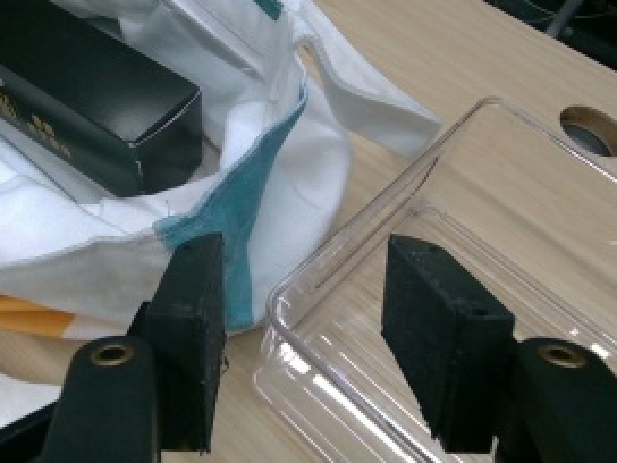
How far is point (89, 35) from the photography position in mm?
234

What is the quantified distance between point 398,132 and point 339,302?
8.7 cm

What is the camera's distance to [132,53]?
0.232 meters

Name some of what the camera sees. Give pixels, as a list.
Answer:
- clear plastic tray [509,266]

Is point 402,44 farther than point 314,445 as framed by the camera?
Yes

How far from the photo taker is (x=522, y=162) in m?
0.332

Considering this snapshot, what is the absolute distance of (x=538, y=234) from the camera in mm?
297

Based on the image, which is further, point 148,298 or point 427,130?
point 427,130

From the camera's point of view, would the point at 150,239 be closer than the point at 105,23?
Yes

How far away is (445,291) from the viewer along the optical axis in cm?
8.0

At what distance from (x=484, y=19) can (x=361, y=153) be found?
20.4 cm

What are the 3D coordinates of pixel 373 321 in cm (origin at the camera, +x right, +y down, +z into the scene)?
(3.1, 4.3, 24.2)

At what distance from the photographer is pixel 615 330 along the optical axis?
26.8 centimetres

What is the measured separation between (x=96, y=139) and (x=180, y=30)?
0.075 m

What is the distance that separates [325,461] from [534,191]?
0.695 feet

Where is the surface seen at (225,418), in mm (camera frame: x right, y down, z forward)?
(-35, 78, 202)

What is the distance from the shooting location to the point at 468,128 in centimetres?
22.4

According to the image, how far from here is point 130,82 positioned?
0.222 meters
